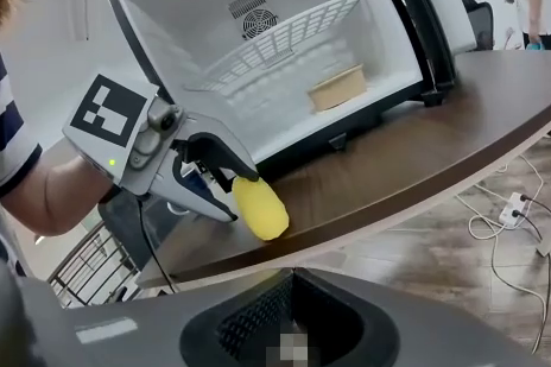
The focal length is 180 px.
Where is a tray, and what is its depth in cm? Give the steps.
Position in the image: (339, 88)
Endpoints: (312, 102), (364, 77)
Size in pixels = √((364 − 312)² + (102 − 77)²) = 58 px
Actual size ≈ 10.2 cm
Distance from the camera = focal length × actual size ÷ size in pixels = 180 × 10.2 ÷ 58 = 31.7 cm
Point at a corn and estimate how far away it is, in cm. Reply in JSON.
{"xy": [260, 207], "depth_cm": 18.5}
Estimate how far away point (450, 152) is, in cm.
15.1
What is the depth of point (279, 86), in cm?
43.8
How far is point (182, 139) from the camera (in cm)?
17.3
